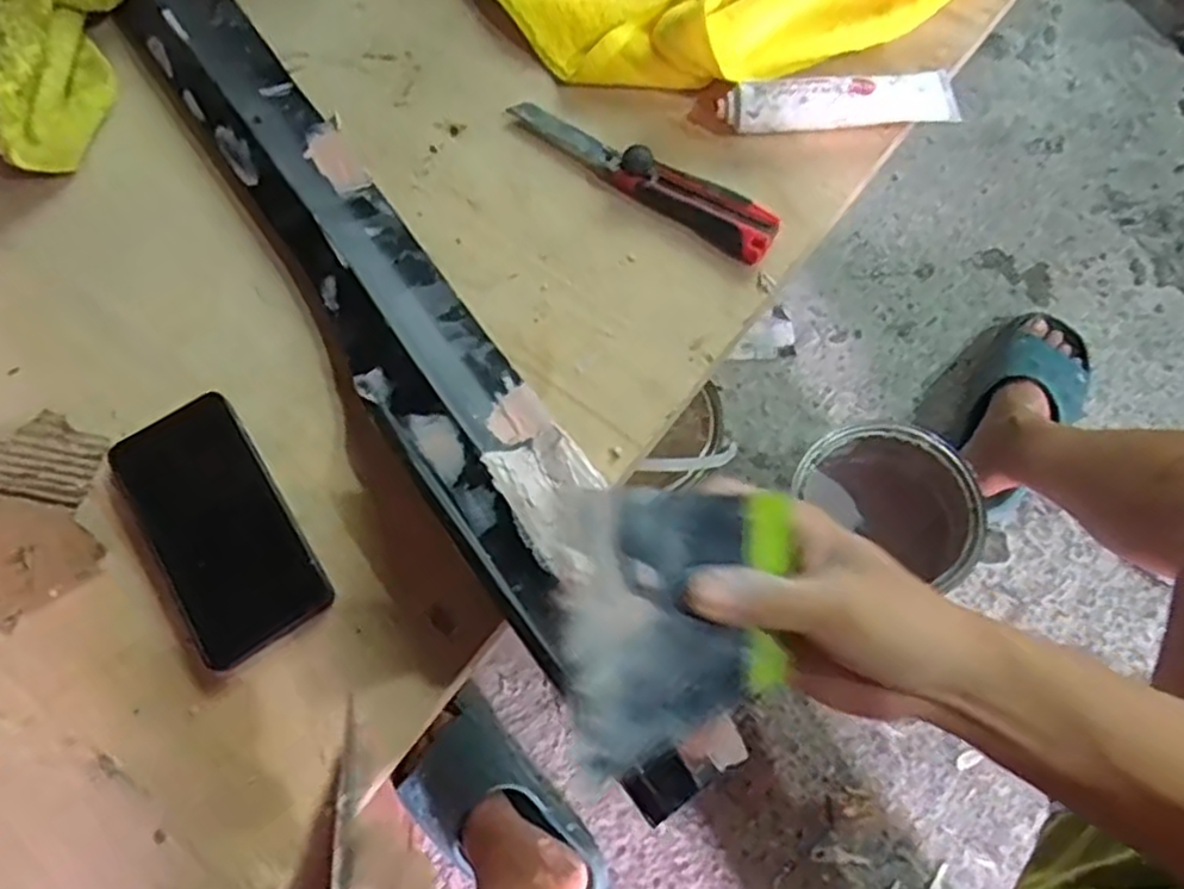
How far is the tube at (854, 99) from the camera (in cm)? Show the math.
Opposite edges: (718, 110), (954, 96)
Actual size across the line of sight ≈ 17.1 cm
Apparent size = √((954 - 718)² + (110 - 96)²) = 236 px
Focal length ≈ 800 px
Depth = focal length · actual size / apparent size = 800 · 17.1 / 236 = 58.0 cm
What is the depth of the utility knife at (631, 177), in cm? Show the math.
Opposite edges: (518, 103), (771, 247)
Actual size across the line of sight ≈ 20.8 cm
Apparent size = √((771 - 518)² + (247 - 103)²) = 291 px
Depth = focal length · actual size / apparent size = 800 · 20.8 / 291 = 57.2 cm
